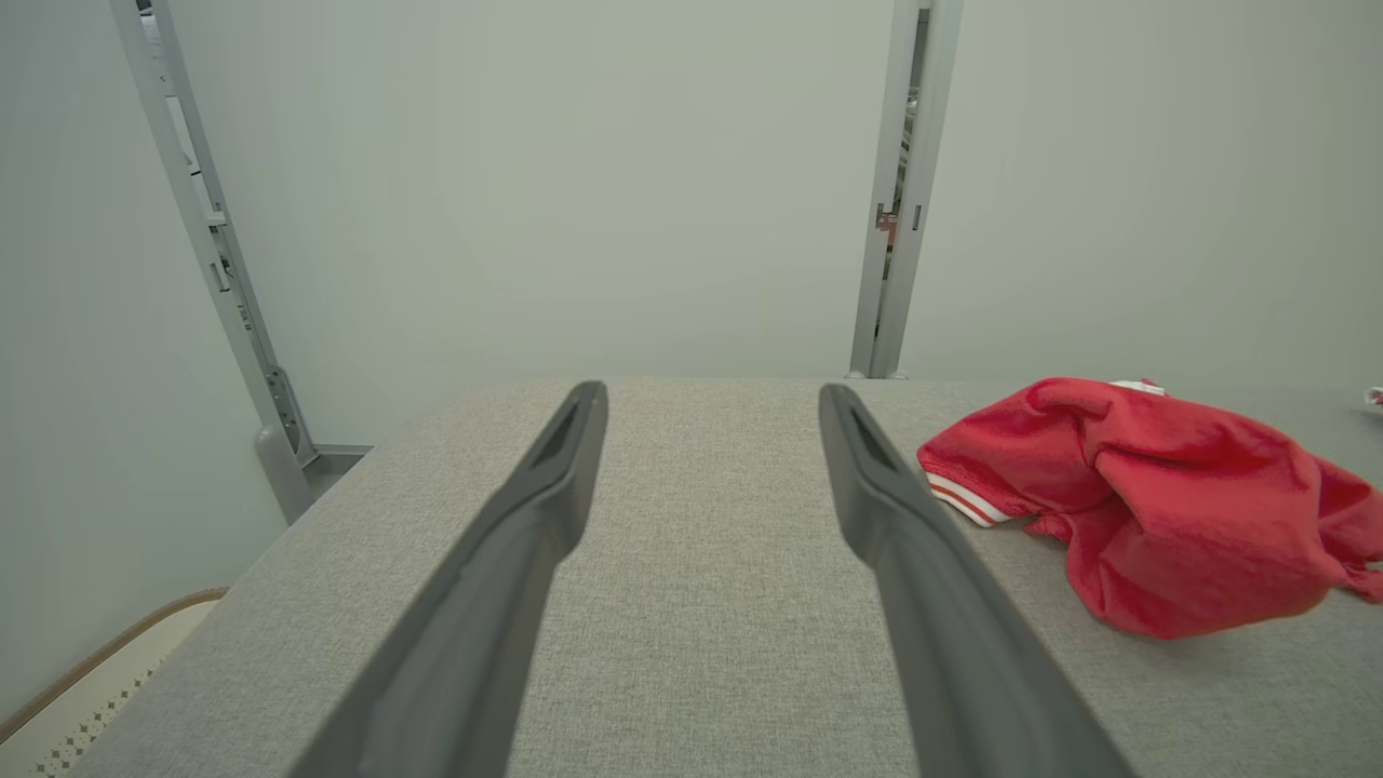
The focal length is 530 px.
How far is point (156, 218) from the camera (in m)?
0.53
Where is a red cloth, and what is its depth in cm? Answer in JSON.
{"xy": [1217, 525], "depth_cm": 21.1}
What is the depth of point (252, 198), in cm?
76.4
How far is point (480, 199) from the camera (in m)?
0.75
